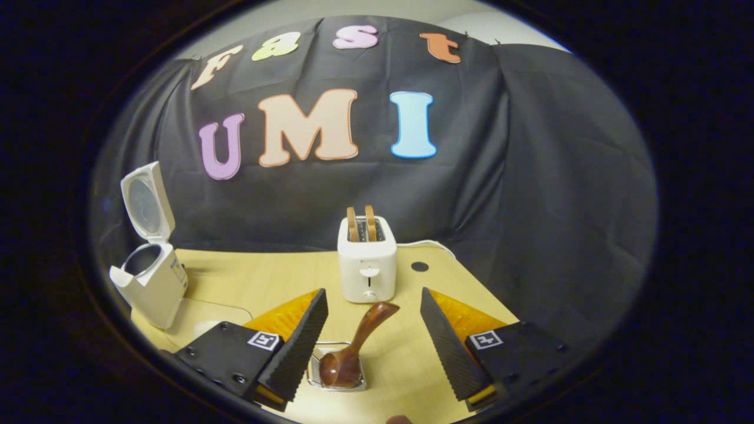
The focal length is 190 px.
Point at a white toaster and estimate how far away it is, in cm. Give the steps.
Location: (366, 261)
Edges: (338, 255), (396, 255)
Size in pixels = 396 − 338 = 58 px
True size ≈ 11.4 cm
Distance = focal length × true size ÷ size in pixels = 190 × 11.4 ÷ 58 = 37.3 cm
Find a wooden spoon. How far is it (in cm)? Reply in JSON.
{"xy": [354, 347], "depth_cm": 18.8}
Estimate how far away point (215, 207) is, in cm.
59.5
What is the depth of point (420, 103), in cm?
59.6
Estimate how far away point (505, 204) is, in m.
0.662
